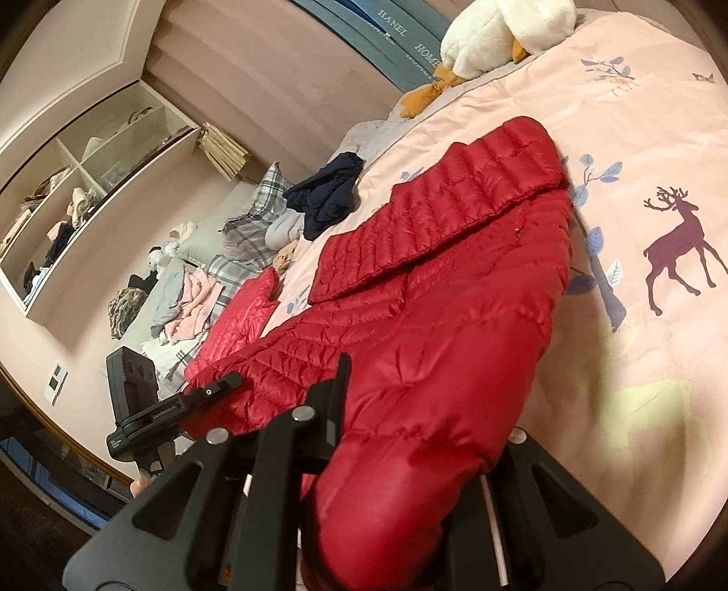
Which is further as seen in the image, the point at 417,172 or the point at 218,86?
the point at 218,86

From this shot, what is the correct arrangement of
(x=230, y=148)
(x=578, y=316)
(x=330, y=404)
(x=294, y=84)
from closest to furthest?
1. (x=330, y=404)
2. (x=578, y=316)
3. (x=294, y=84)
4. (x=230, y=148)

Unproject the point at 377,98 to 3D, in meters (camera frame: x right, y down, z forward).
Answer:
(0.068, -1.013, 1.236)

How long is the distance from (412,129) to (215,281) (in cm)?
94.2

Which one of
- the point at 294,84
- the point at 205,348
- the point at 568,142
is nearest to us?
the point at 568,142

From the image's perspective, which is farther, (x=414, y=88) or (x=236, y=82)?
(x=236, y=82)

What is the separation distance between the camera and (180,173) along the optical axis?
1.532 m

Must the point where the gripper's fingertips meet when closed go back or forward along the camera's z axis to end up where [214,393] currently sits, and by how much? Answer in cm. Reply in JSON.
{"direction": "forward", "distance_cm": 9.0}

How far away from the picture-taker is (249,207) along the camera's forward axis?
4.325 feet

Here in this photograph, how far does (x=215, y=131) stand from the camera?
140.1 cm

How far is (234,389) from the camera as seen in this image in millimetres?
232

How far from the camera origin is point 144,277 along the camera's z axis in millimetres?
1278

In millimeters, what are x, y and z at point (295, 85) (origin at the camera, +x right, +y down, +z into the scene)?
(-394, -1162, 1253)

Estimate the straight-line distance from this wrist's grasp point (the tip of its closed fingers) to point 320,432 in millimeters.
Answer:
54

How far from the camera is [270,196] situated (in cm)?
138.6

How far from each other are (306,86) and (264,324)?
4.360ft

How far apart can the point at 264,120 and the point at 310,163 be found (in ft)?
1.420

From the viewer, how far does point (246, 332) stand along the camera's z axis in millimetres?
785

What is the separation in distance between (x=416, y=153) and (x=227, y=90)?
150.0 centimetres

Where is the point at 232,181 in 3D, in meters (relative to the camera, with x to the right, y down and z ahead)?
(-0.960, -0.784, 1.771)

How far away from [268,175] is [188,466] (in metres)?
1.615

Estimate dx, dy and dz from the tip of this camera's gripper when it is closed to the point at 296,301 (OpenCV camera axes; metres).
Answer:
(-0.179, -0.004, 0.588)

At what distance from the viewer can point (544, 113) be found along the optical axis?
0.339 meters

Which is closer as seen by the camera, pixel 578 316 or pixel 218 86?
pixel 578 316

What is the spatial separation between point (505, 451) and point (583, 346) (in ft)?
0.436

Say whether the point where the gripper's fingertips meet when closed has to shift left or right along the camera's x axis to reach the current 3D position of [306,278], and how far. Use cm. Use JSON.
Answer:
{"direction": "left", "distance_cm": 16.5}

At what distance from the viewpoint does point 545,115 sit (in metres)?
0.335
